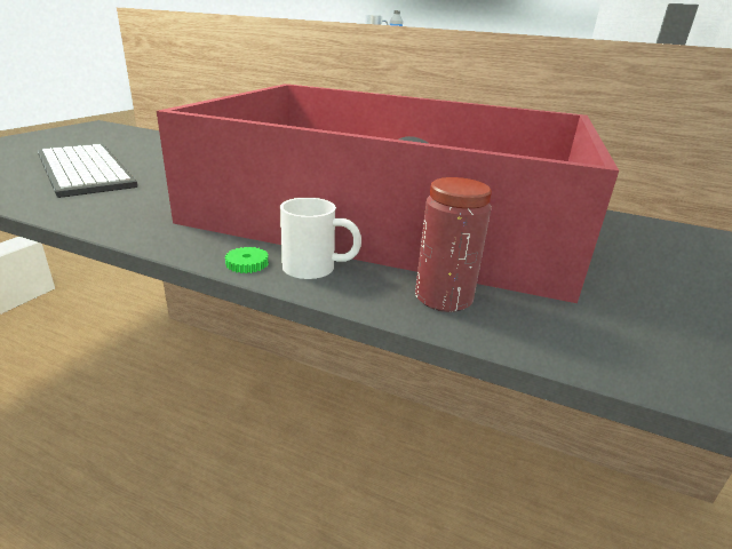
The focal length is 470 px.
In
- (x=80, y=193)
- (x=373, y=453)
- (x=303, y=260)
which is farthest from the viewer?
(x=373, y=453)

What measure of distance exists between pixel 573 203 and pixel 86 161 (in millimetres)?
907

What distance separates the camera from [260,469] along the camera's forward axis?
49.57 inches

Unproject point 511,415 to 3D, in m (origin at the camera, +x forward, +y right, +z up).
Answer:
(1.385, 0.428, -0.415)

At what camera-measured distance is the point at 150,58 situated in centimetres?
137.1

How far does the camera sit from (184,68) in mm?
1337

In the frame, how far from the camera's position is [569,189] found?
53.7cm

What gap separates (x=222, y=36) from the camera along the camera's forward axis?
1248 millimetres

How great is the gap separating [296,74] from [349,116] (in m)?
0.333

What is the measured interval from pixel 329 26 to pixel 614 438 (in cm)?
129.5

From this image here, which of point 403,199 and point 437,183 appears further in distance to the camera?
point 403,199

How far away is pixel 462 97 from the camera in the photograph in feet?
3.515

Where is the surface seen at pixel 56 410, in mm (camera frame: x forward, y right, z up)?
(1402, -920, -403)

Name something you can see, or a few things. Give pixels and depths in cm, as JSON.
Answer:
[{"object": "mug", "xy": [312, 237], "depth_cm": 58.3}, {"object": "jar", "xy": [452, 243], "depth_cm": 51.0}, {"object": "keyboard", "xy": [85, 170], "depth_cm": 89.3}, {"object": "gear", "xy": [246, 260], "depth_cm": 62.0}]

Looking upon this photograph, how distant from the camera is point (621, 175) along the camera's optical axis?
3.307 feet

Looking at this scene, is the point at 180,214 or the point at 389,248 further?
the point at 180,214

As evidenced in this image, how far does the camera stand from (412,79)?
1.099 meters

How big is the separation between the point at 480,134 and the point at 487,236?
39.4 cm
